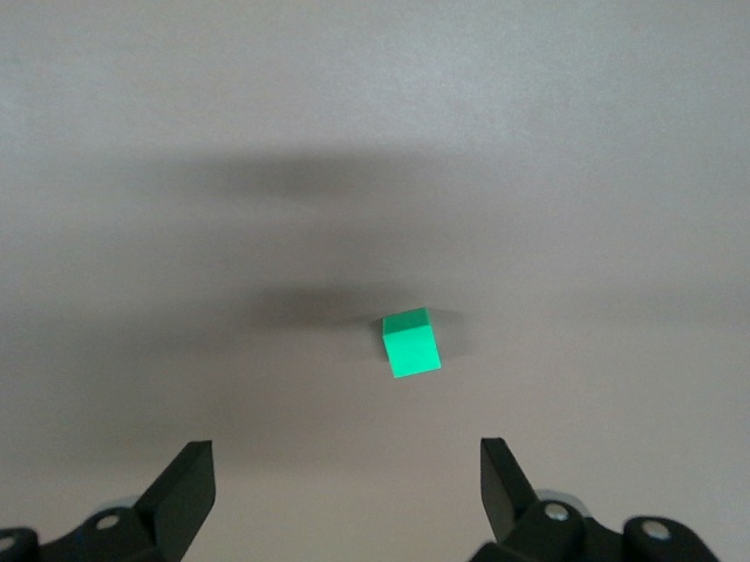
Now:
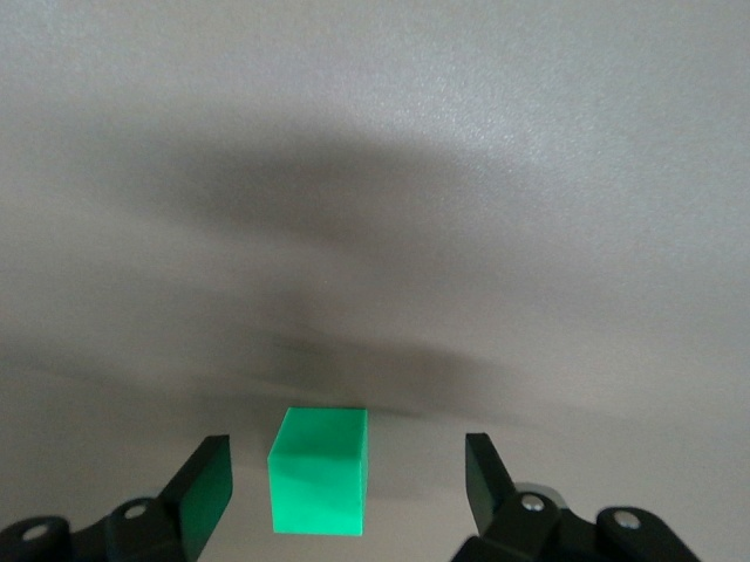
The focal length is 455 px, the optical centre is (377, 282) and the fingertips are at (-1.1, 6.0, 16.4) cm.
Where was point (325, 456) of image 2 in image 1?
[411, 328]
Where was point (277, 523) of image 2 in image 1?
[395, 371]
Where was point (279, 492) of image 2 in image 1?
[393, 352]
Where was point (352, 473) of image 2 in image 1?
[427, 334]
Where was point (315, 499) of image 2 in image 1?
[413, 352]
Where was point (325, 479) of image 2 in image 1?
[415, 340]
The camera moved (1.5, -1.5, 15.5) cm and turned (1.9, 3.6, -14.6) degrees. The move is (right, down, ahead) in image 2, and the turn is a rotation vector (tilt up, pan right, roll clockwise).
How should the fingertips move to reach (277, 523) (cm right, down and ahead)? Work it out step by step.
Match in image 1: (395, 371)
Lens distortion: small
Without the rotation = (395, 371) rotated by (-1.9, -3.6, 14.6) degrees = (342, 385)
Shift in y = 385 - 523 = -138 px
Pixels from centre = 385 - 282 = 103 px
Depth = (focal length * move down - pixels from centre * move ahead) / shift = (455 * (-1.5) - 103 * 15.5) / (-138) = (-682.5 - 1596.5) / (-138) = -2279 / (-138) = 16.5 cm
Right of the camera = (x - centre x) * depth / focal length = (277 - 377) * 16.5 / 455 = -3.6 cm
Down from the camera = (y - centre y) * depth / focal length = (523 - 282) * 16.5 / 455 = 8.7 cm
Offset = (right, down, depth) - fingertips = (-3.6, 8.7, 16.5) - (-1.1, 6.0, 16.4) = (-2.5, 2.7, 0.1) cm
Between the fingers? no
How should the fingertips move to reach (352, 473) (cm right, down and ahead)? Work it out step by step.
Match in image 1: (427, 334)
Lens distortion: small
Without the rotation = (427, 334) rotated by (-1.9, -3.6, 14.6) degrees = (382, 356)
Shift in y = 356 - 473 = -117 px
Pixels from centre = 356 - 282 = 74 px
Depth = (focal length * move down - pixels from centre * move ahead) / shift = (455 * (-1.5) - 74 * 15.5) / (-117) = (-682.5 - 1147) / (-117) = -1829.5 / (-117) = 15.6 cm
Right of the camera = (x - centre x) * depth / focal length = (352 - 377) * 15.6 / 455 = -0.9 cm
Down from the camera = (y - centre y) * depth / focal length = (473 - 282) * 15.6 / 455 = 6.5 cm
Offset = (right, down, depth) - fingertips = (-0.9, 6.5, 15.6) - (-1.1, 6.0, 16.4) = (0.2, 0.5, -0.8) cm
Between the fingers? yes
